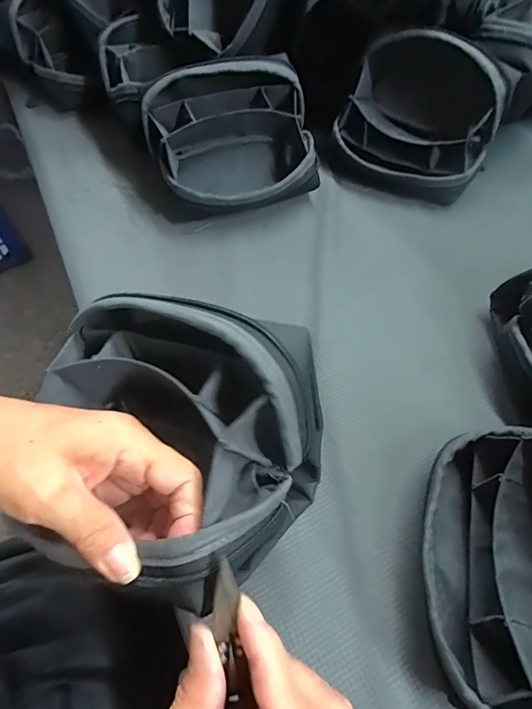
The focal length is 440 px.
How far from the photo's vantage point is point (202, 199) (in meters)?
0.447

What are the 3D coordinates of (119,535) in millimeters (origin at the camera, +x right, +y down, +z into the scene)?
(-65, 80, 196)

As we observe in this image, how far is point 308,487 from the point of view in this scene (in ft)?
0.876

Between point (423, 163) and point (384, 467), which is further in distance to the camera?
point (423, 163)

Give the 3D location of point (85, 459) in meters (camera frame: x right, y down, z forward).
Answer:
(-0.077, 0.045, 0.191)

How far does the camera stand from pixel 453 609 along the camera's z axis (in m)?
0.268

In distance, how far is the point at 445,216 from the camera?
49.0cm

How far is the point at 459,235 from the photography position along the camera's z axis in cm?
47.5

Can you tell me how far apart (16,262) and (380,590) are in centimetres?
175.5

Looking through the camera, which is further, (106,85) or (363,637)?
(106,85)

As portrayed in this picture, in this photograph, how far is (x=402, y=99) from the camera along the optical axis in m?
0.498

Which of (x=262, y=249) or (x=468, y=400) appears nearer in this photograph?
(x=468, y=400)

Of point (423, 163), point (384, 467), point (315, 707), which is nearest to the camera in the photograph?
point (315, 707)

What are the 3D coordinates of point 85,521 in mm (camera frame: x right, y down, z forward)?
(-76, 70, 187)

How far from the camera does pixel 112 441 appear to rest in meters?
0.193

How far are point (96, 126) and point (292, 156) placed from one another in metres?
0.289

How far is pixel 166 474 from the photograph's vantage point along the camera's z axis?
20.0 cm

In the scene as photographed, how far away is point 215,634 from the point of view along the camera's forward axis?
182 millimetres

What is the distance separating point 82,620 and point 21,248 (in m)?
1.582

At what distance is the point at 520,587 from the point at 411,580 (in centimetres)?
6.8

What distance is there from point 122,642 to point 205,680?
0.807ft

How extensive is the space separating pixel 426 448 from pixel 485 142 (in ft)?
1.132

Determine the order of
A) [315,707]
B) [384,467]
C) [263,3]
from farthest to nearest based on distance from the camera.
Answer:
[263,3], [384,467], [315,707]
